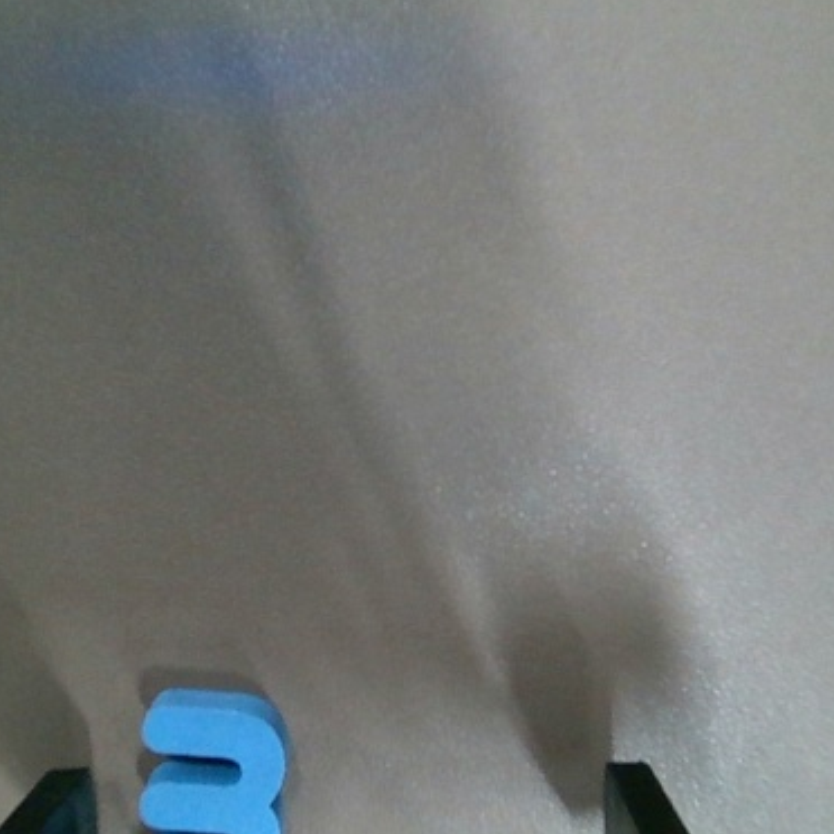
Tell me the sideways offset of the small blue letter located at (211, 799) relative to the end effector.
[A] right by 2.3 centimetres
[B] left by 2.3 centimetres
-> B
